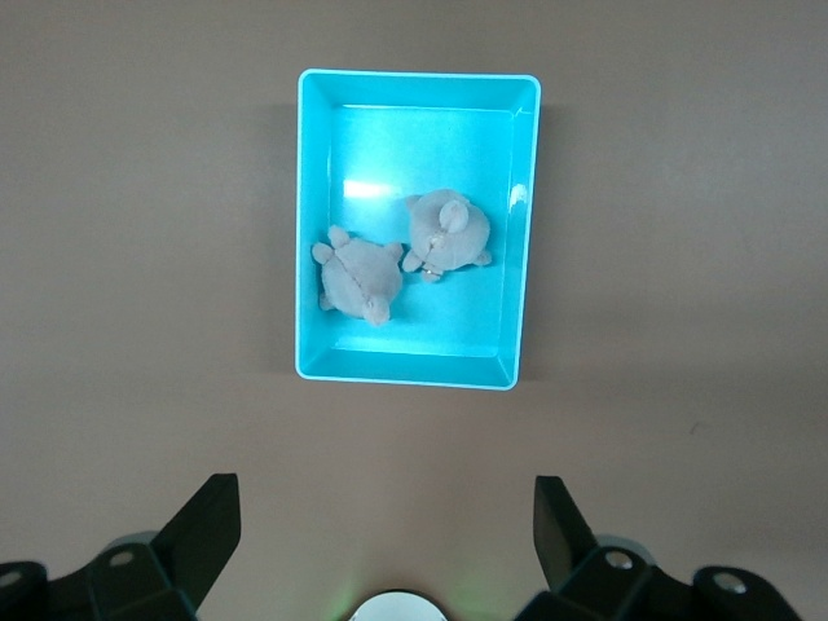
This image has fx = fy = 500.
The pale blue-grey plush toy near (360, 271) relative to the end effector axis, up/down, as seen from the wrist camera? I need it in centimetres. Round it.
8 up
How far do the fingertips need to slide left or right to match up with the pale blue-grey plush toy near (360, 271)? I need it in centimetres. Round it.
5 to the left
How far does the hand need to go straight ahead to be even with the pale blue-grey plush toy near (360, 271)? I need it in centimetres. Round it. Number only.
40
